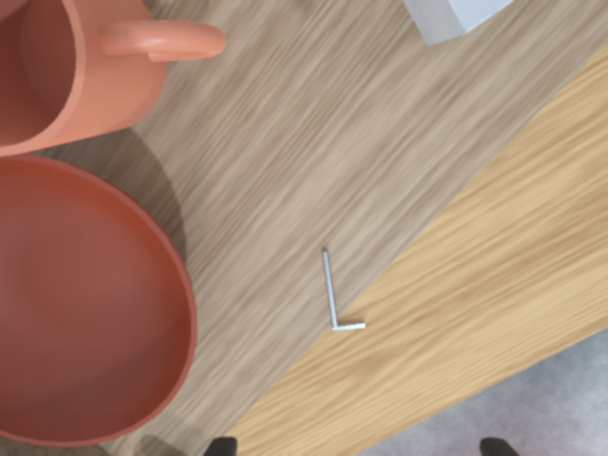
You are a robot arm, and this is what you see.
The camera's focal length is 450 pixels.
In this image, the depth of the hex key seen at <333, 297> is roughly 0.250 m.
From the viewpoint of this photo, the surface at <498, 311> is 0.254 m away.
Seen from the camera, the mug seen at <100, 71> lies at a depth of 0.153 m.
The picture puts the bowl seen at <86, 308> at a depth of 0.255 m.
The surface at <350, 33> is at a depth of 0.212 m.
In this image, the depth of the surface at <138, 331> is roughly 0.256 m.
